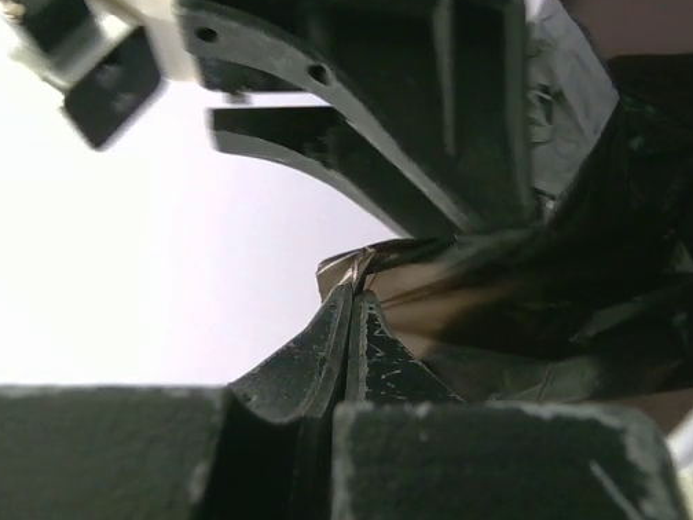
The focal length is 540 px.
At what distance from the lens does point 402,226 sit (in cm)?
19.8

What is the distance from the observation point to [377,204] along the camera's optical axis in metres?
0.199

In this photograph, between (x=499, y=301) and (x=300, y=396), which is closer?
(x=300, y=396)

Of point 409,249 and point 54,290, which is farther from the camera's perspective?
point 54,290

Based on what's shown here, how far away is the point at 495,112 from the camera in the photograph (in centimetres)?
16.0

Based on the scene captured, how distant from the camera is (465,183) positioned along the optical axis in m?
0.156

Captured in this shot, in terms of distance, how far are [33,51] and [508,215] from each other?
15.1 centimetres

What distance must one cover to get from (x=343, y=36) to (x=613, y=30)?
0.671 ft

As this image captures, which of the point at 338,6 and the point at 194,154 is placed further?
the point at 194,154

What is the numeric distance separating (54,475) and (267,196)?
602mm

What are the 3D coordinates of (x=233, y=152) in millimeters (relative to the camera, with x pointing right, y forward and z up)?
(-45, 218, 44)

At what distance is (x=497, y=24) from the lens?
0.521 feet

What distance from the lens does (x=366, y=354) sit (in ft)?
0.320

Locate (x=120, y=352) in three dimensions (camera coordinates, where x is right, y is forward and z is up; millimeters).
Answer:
(-252, 619, -103)

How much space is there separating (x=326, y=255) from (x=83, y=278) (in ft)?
0.893

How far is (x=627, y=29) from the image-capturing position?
27.9 cm

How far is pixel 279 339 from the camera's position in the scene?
2.055 ft

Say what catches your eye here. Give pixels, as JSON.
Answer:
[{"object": "bag", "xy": [601, 248]}]
